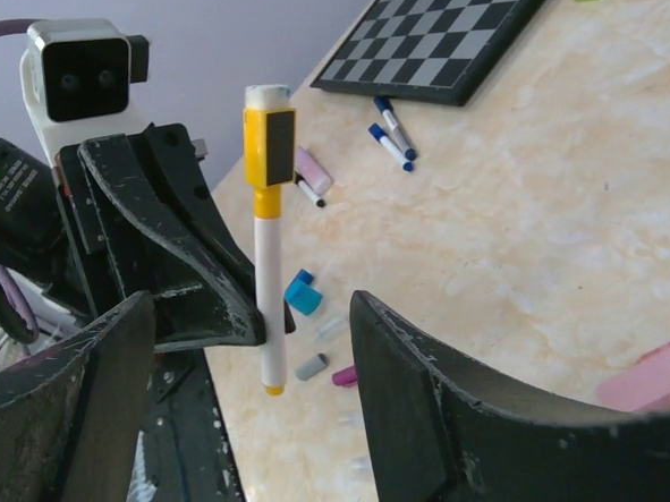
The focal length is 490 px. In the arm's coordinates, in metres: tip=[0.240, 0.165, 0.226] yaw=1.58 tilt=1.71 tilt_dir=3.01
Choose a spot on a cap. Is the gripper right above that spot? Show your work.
Cap: pixel (268, 150)
Going straight down, the gripper lands: below the image
Error right in the image ≈ 0.029 m
Error up in the image ≈ 0.027 m
Image right, in the arm's axes = (cos(yaw), sin(yaw)) = (cos(1.58), sin(1.58)) = (-0.009, 1.000)
Image up, in the arm's axes = (-sin(yaw), cos(yaw)) = (-1.000, -0.009)
Move = error right × image right + error up × image up = 0.029 × (-0.009, 1.000) + 0.027 × (-1.000, -0.009) = (-0.027, 0.029) m
Goal = tip + move = (0.240, 0.165) + (-0.027, 0.029) = (0.213, 0.194) m
Length of the move = √((-0.027)² + 0.029²) = 0.040 m
Lined up (within 0.02 m)? 0.040 ≥ 0.02, so no
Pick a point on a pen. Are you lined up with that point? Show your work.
Pen: pixel (271, 287)
Going straight down, the gripper lands: below the image
Error right in the image ≈ -0.004 m
Error up in the image ≈ 0.018 m
Image right, in the arm's axes = (cos(yaw), sin(yaw)) = (cos(1.58), sin(1.58)) = (-0.009, 1.000)
Image up, in the arm's axes = (-sin(yaw), cos(yaw)) = (-1.000, -0.009)
Move = error right × image right + error up × image up = -0.004 × (-0.009, 1.000) + 0.018 × (-1.000, -0.009) = (-0.018, -0.004) m
Goal = tip + move = (0.240, 0.165) + (-0.018, -0.004) = (0.222, 0.161) m
Length of the move = √((-0.018)² + (-0.004)²) = 0.018 m
Lined up (within 0.02 m)? 0.018 < 0.02, so yes
